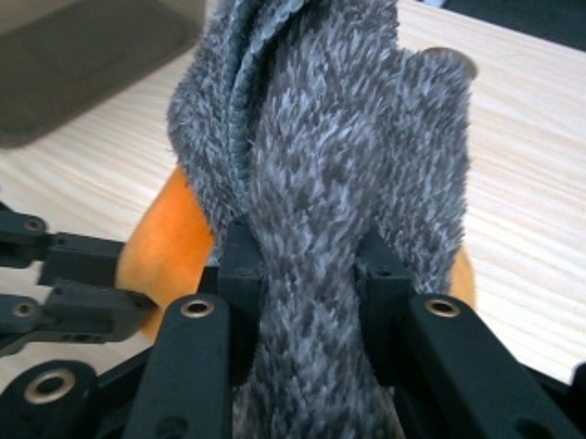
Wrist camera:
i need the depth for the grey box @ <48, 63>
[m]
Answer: 0.255 m
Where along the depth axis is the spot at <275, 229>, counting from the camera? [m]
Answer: 0.080 m
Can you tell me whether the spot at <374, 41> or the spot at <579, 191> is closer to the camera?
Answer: the spot at <374, 41>
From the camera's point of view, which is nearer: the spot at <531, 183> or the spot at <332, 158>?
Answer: the spot at <332, 158>
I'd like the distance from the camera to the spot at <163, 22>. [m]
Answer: 0.312 m
